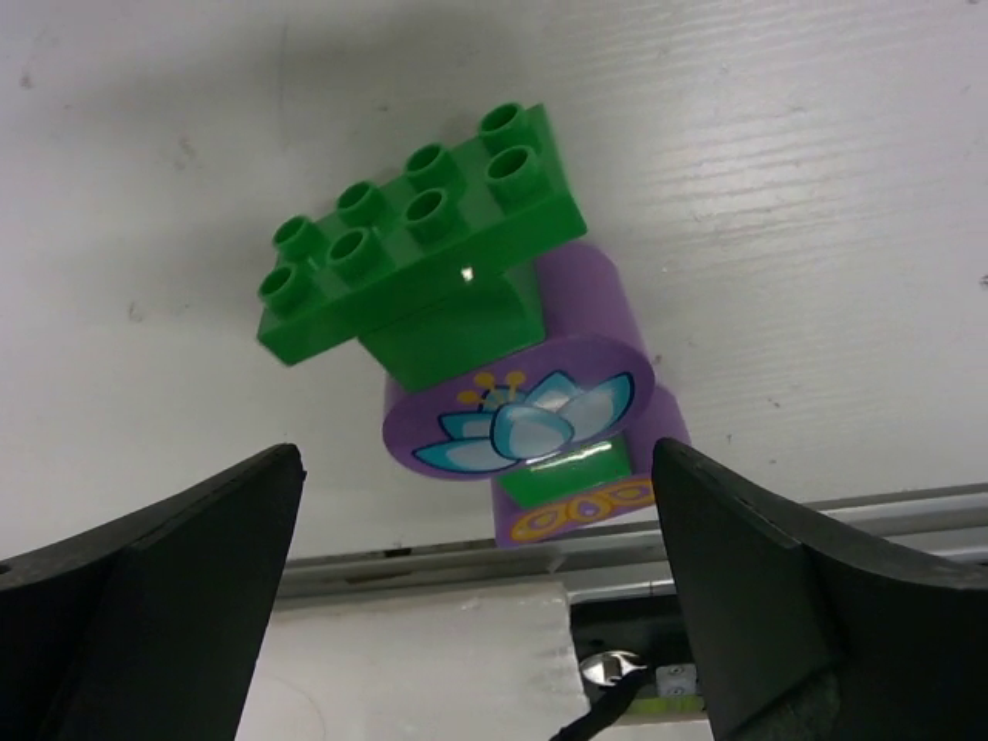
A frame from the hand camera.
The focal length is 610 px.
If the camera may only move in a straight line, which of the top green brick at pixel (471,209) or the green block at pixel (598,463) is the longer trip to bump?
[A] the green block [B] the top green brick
[A] the green block
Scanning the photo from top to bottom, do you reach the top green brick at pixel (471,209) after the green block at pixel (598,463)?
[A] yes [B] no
[B] no
